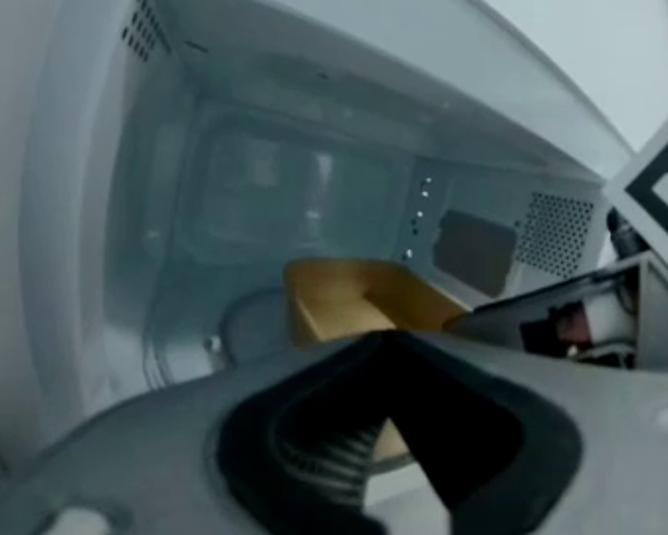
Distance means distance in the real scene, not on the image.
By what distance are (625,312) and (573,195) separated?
0.133m

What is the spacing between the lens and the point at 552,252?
0.218 metres

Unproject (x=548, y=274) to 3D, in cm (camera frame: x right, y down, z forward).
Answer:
(18.0, 1.5, 22.2)

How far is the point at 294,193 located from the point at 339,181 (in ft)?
0.192

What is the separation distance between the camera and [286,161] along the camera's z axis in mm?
322

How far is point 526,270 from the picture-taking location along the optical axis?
242mm

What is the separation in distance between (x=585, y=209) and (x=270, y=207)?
12.23 inches

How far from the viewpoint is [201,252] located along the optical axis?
319 millimetres

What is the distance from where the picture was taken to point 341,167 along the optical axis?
347 millimetres

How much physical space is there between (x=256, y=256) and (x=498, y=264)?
0.853 ft

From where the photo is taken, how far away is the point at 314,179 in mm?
341

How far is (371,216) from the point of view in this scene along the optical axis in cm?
38.4

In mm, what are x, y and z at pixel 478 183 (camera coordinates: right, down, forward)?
(157, -86, 290)

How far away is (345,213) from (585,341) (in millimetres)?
293

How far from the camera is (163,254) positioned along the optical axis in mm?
280

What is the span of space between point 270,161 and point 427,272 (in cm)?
22.8

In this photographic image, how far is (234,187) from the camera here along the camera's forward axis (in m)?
0.312

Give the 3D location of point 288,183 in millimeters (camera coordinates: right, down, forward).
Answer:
(-54, -95, 332)
